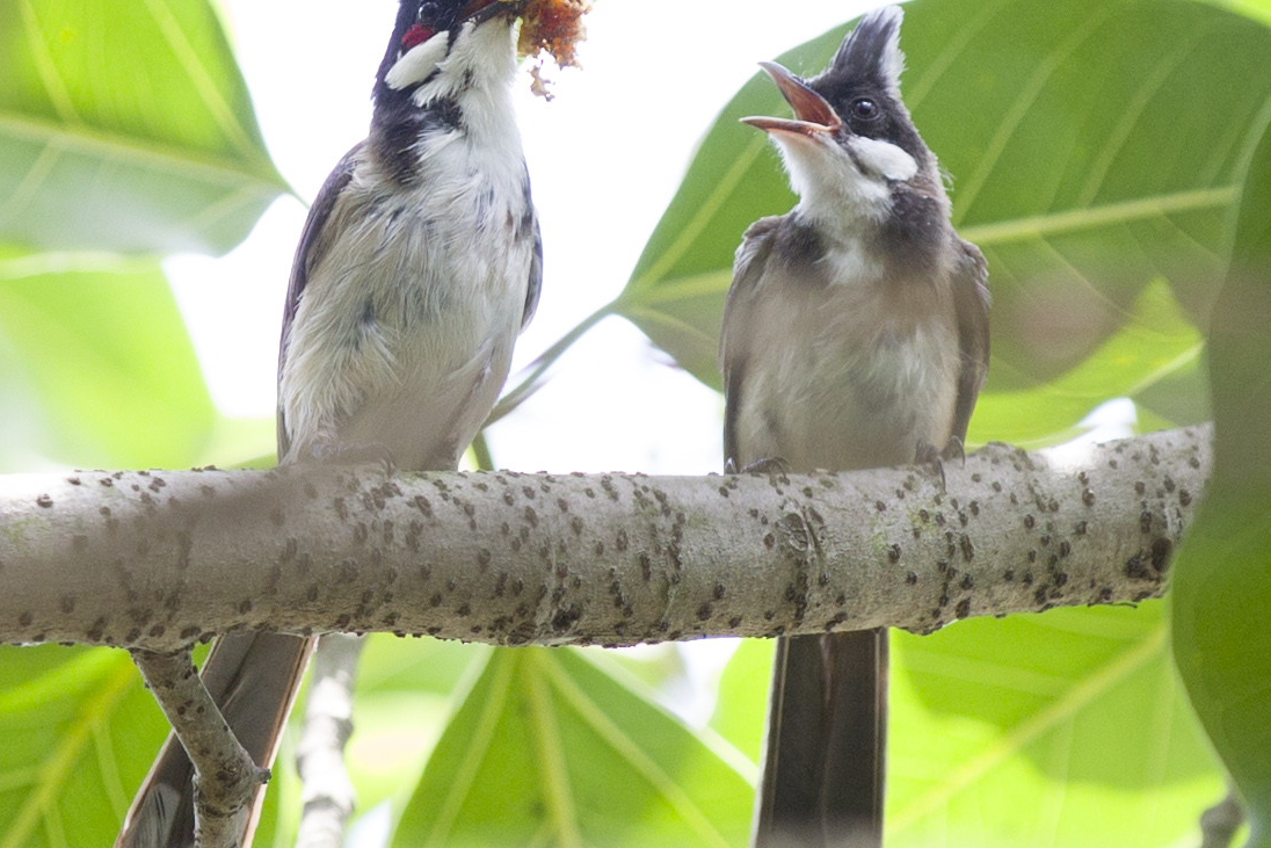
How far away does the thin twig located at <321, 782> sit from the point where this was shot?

about 39.4cm

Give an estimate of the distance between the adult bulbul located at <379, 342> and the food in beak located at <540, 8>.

about 8.0cm

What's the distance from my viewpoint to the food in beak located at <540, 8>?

about 40.8cm

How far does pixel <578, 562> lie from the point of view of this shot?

about 30.7cm

